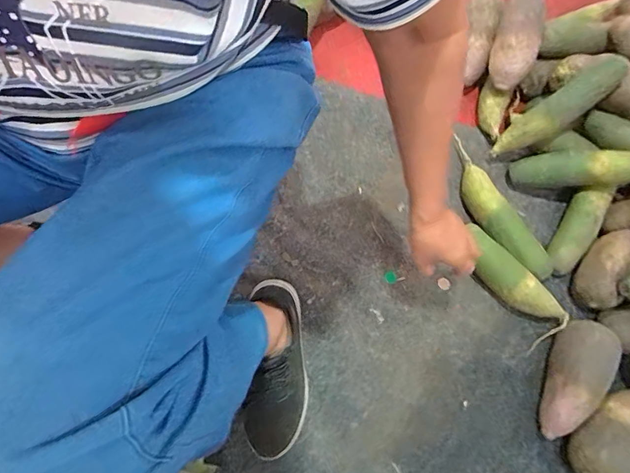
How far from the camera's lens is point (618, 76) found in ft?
2.02

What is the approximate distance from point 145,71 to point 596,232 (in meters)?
0.70

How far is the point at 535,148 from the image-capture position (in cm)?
72.1

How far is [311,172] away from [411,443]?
452 mm

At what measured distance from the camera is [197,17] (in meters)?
0.19

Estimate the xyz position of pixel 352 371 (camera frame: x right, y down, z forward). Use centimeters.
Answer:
(5.5, 20.7, 60.9)

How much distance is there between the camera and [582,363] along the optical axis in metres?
0.59

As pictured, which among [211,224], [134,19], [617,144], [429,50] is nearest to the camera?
[134,19]

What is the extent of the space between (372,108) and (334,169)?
14.8 cm

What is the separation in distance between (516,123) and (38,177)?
0.72 meters

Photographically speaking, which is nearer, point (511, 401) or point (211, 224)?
point (211, 224)

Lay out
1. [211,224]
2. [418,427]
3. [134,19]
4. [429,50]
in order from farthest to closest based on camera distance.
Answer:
[418,427] → [429,50] → [211,224] → [134,19]

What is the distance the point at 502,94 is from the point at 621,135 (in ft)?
0.61

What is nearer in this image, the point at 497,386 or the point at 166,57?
the point at 166,57

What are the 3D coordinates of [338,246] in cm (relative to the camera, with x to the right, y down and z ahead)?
(3.6, 1.6, 66.7)

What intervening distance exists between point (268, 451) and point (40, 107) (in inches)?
19.81

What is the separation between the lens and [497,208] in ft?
2.19

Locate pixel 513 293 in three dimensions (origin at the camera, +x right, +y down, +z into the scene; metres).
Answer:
(0.299, 0.086, 0.629)

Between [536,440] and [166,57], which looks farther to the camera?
[536,440]

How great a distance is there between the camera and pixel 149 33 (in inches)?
7.64

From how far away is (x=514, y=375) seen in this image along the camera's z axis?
62.6cm

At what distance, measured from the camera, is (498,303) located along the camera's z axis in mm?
667

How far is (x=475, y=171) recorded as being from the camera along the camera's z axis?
678 millimetres
